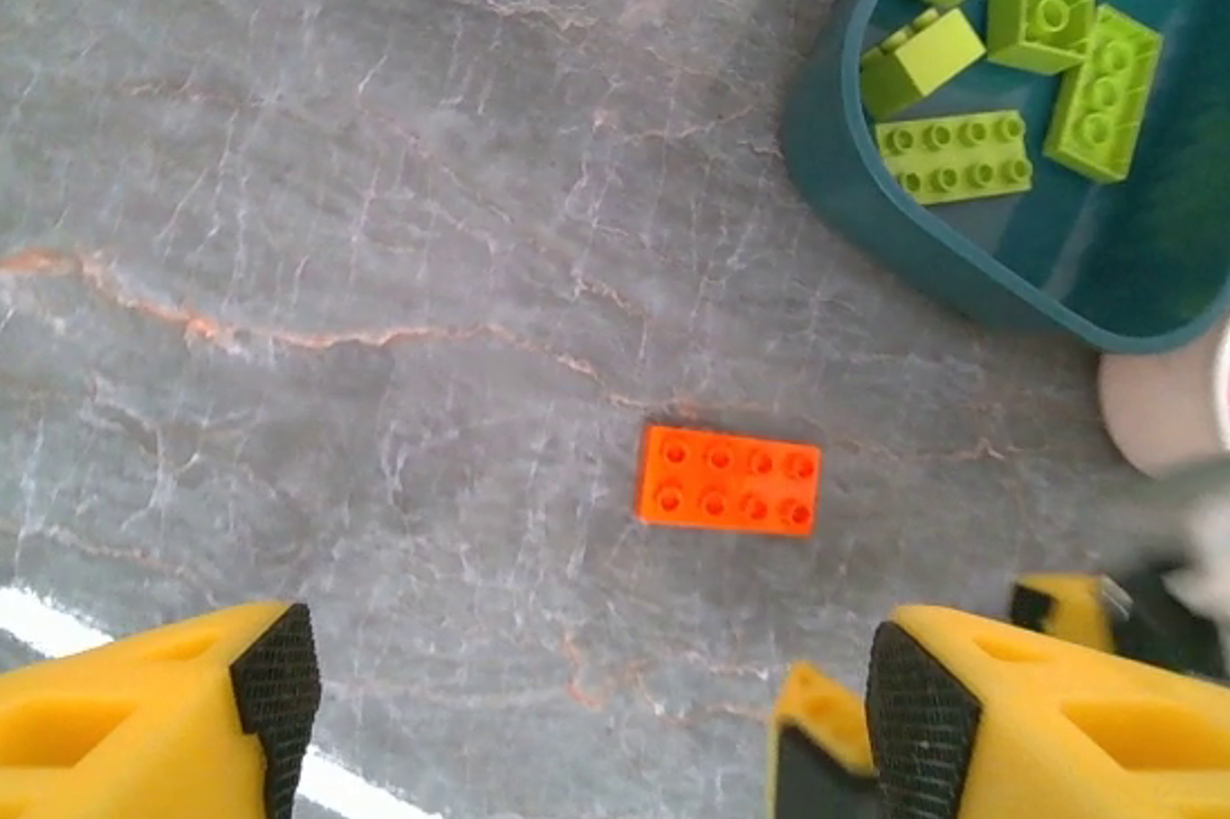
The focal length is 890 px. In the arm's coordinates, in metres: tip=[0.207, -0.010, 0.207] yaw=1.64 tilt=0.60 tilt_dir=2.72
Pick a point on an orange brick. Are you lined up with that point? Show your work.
Orange brick: pixel (705, 476)
Where the gripper would land if lowered vertically: (410, 472)
Gap right in the picture ≈ 0.097 m
Gap up in the picture ≈ -0.004 m
Picture right, in the arm's axes = (cos(yaw), sin(yaw)) = (cos(1.64), sin(1.64)) = (-0.069, 0.998)
Picture up, in the arm's axes = (-sin(yaw), cos(yaw)) = (-0.998, -0.069)
Move = gap right × picture right + gap up × picture up = 0.097 × (-0.069, 0.998) + (-0.004) × (-0.998, -0.069) = (-0.003, 0.097) m
Goal = tip + move = (0.207, -0.010) + (-0.003, 0.097) = (0.204, 0.087) m
Distance to move = √((-0.003)² + 0.097²) = 0.097 m
Lined up (within 0.02 m)? 0.097 ≥ 0.02, so no
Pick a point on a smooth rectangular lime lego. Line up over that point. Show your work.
Smooth rectangular lime lego: pixel (1103, 95)
Where the gripper would land if lowered vertically: (410, 472)
Gap right in the picture ≈ 0.270 m
Gap up in the picture ≈ 0.141 m
Picture right, in the arm's axes = (cos(yaw), sin(yaw)) = (cos(1.64), sin(1.64)) = (-0.069, 0.998)
Picture up, in the arm's axes = (-sin(yaw), cos(yaw)) = (-0.998, -0.069)
Move = gap right × picture right + gap up × picture up = 0.270 × (-0.069, 0.998) + 0.141 × (-0.998, -0.069) = (-0.159, 0.260) m
Goal = tip + move = (0.207, -0.010) + (-0.159, 0.260) = (0.048, 0.250) m
Distance to move = √((-0.159)² + 0.260²) = 0.305 m
Lined up already (within 0.02 m)? 0.305 ≥ 0.02, so no
